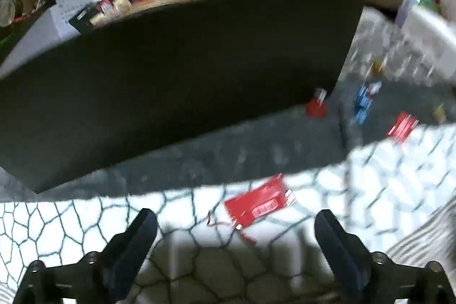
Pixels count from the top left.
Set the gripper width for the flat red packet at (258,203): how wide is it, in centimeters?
2.1 centimeters
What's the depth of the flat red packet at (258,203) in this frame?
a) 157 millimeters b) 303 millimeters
a
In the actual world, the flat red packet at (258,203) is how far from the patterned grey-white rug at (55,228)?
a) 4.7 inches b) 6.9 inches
b
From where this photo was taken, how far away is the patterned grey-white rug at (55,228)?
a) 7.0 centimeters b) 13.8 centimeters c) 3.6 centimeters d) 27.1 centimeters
b
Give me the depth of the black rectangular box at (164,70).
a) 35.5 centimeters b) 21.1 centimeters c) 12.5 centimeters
c
